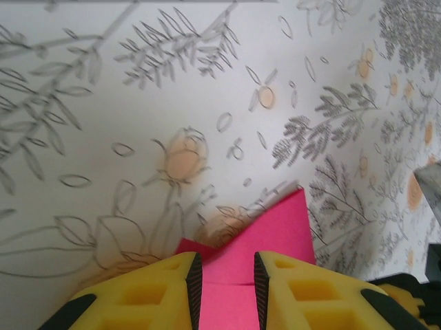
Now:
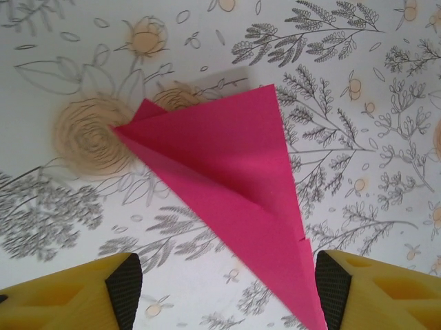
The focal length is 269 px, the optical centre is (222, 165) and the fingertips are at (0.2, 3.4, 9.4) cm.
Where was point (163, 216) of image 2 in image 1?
out of view
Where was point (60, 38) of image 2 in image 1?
[60, 186]
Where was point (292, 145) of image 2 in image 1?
[322, 239]
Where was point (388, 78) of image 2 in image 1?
[382, 150]
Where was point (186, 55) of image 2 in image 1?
[228, 170]
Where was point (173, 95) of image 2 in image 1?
[217, 225]
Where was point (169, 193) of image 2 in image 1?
out of view
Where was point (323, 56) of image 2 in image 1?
[342, 140]
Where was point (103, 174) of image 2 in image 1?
out of view
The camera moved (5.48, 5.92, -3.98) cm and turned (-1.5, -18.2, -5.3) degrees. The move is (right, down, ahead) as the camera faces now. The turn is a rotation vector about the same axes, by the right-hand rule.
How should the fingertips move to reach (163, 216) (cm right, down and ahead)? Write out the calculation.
In image 1: out of view, so can't triangulate
Depth ≈ 15.0 cm
Right of the camera = (x - centre x) * depth / focal length = (163 - 222) * 15.0 / 269 = -3.3 cm
Down from the camera = (y - centre y) * depth / focal length = (216 - 165) * 15.0 / 269 = 2.8 cm
From the fingertips = (right, down, depth) - fingertips = (-3.3, 2.8, 15.0) - (0.2, 3.4, 9.4) = (-3.5, -0.6, 5.6) cm
Between the fingers? no
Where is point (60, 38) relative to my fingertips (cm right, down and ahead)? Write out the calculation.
In image 1: (60, 186)
Lens distortion: small
Corrected for the turn = (60, 186) rotated by (1.5, 18.2, 5.3) degrees = (160, 167)
Disparity in y = 167 - 38 = 129 px
Pixels from centre = 167 - 165 = 2 px
Depth = (focal length * move down - pixels from centre * move ahead) / disparity = (269 * 5.92 - 2 * (-3.98)) / 129 = (1592.48 - (-7.96)) / 129 = 1600.44 / 129 = 12.4 cm
Right of the camera = (x - centre x) * depth / focal length = (60 - 222) * 12.4 / 269 = -7.5 cm
Down from the camera = (y - centre y) * depth / focal length = (38 - 165) * 12.4 / 269 = -5.9 cm
From the fingertips = (right, down, depth) - fingertips = (-7.5, -5.9, 12.4) - (0.2, 3.4, 9.4) = (-7.7, -9.3, 3.0) cm
Between the fingers? no
